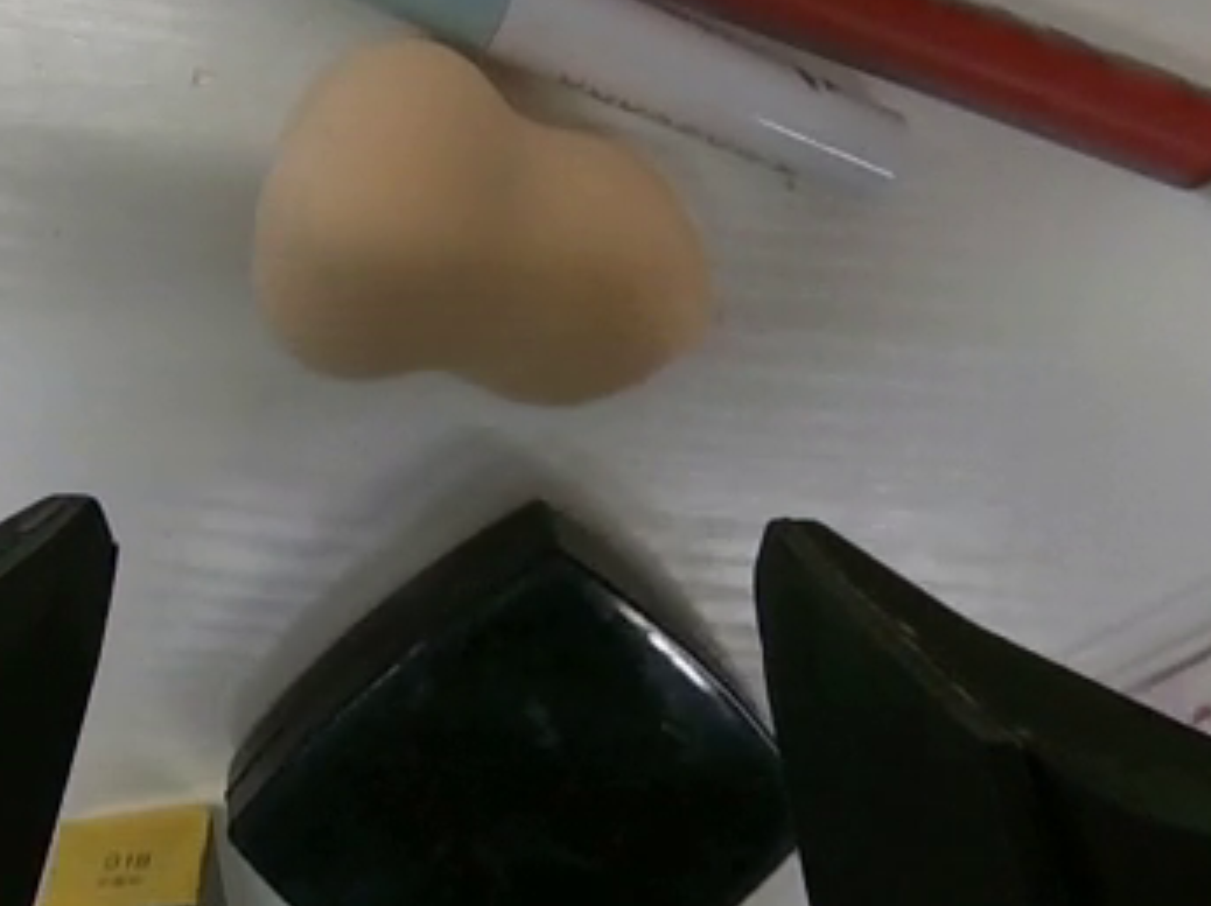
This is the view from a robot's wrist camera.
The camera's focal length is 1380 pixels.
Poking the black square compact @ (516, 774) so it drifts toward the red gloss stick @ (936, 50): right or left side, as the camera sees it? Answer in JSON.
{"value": "left"}
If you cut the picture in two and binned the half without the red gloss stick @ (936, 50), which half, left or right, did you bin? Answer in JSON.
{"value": "left"}
